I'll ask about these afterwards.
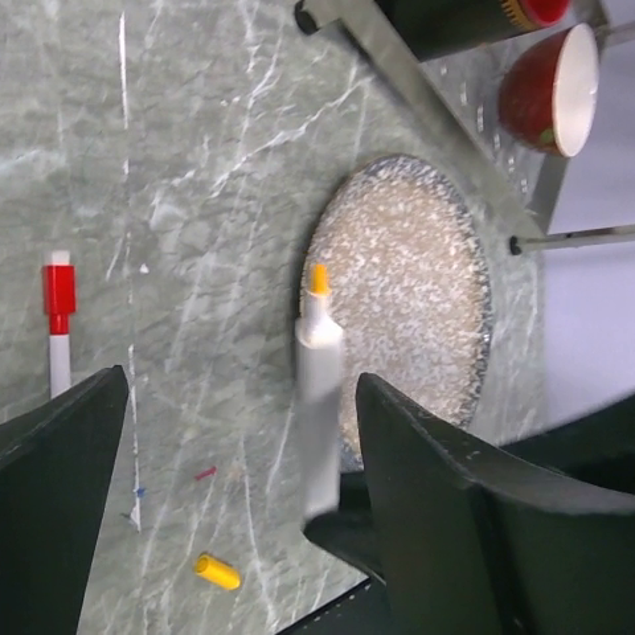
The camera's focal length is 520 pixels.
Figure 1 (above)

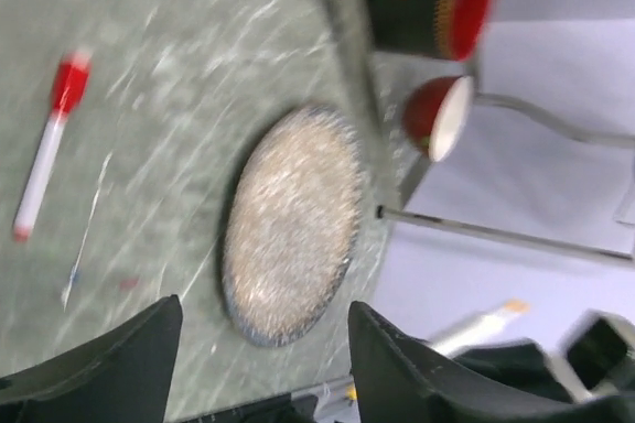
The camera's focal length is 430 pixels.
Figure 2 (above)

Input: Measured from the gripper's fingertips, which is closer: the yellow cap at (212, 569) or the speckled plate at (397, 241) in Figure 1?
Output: The yellow cap.
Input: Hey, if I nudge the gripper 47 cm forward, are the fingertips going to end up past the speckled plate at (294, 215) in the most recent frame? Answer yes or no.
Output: Yes.
